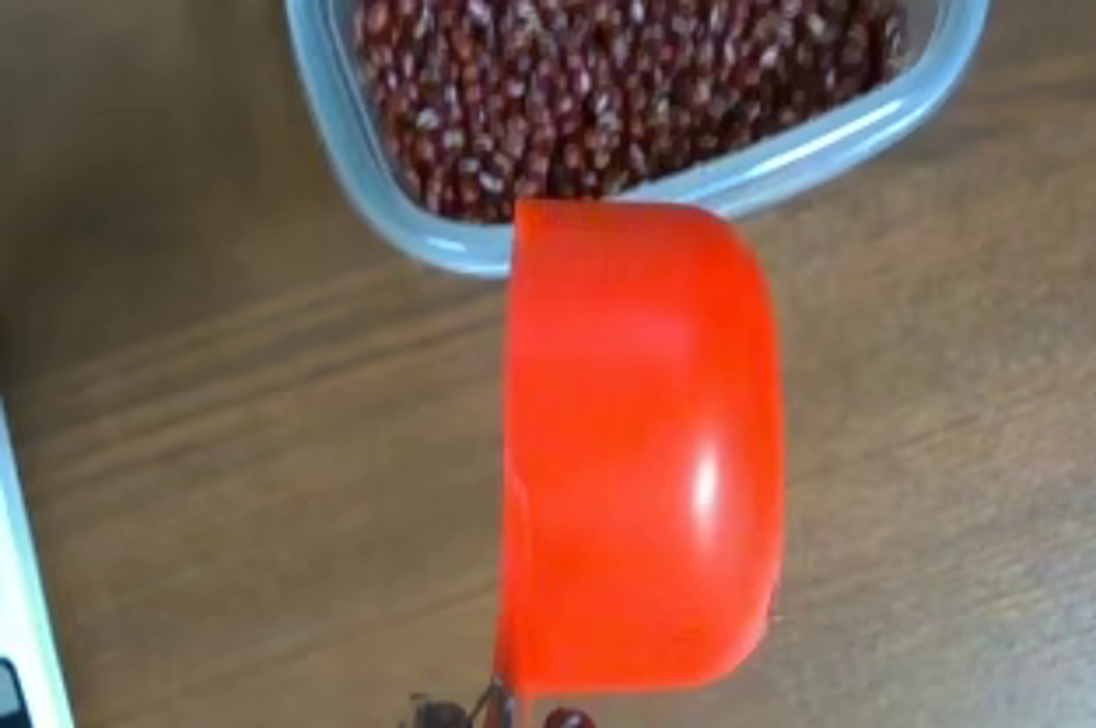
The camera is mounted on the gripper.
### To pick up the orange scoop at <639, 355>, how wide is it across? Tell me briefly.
Around 2.3 centimeters, I'd say.

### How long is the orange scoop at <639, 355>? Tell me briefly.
Looks like 4.4 centimeters.

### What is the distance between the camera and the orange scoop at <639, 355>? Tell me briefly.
Roughly 9.5 centimeters.

